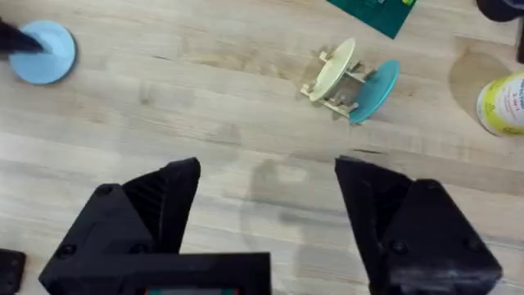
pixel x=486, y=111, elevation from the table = 2.5 centimetres
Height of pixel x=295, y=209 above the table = 0.0 centimetres
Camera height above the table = 53.1 centimetres
